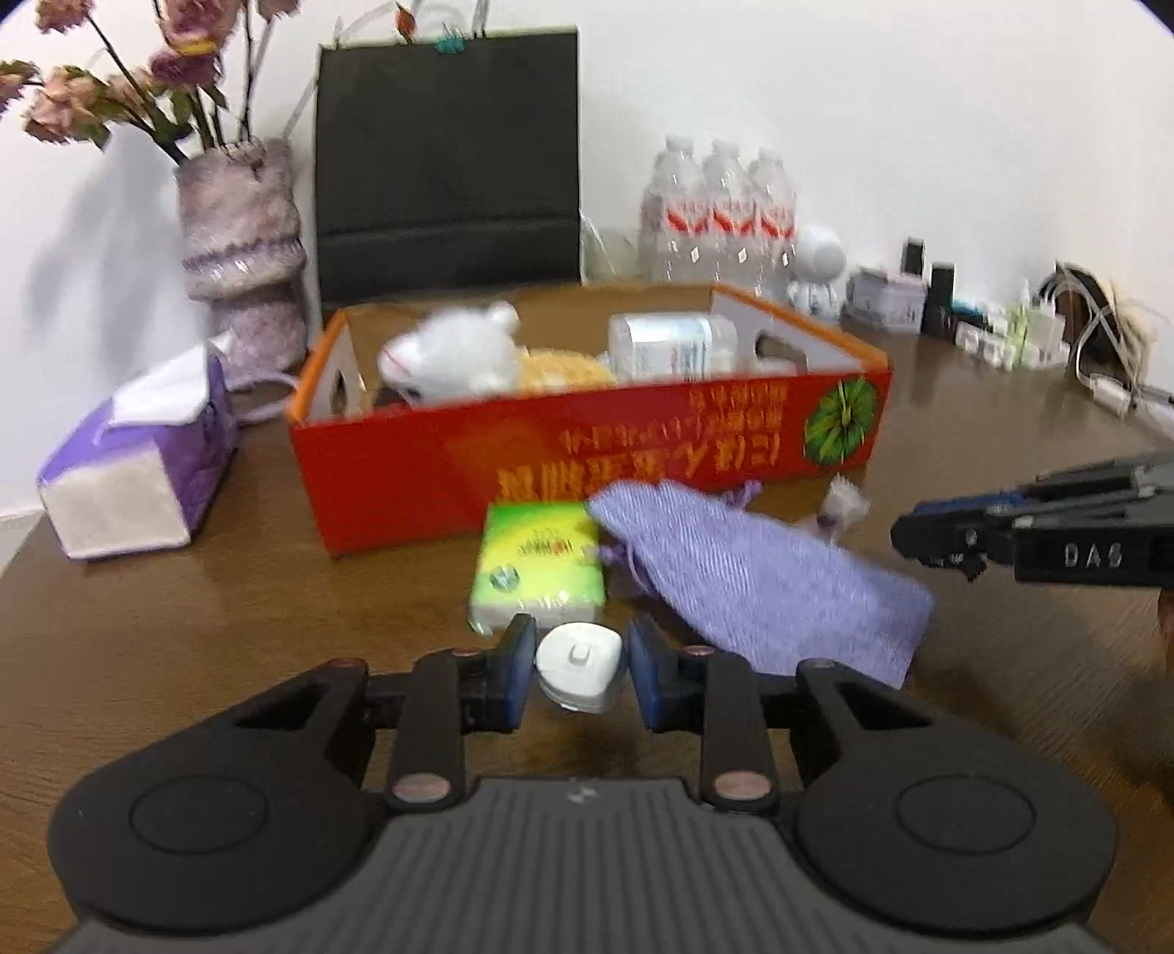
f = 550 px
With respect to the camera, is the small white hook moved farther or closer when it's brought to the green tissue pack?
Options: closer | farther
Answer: farther
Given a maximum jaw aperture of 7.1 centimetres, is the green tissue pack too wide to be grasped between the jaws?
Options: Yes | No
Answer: No
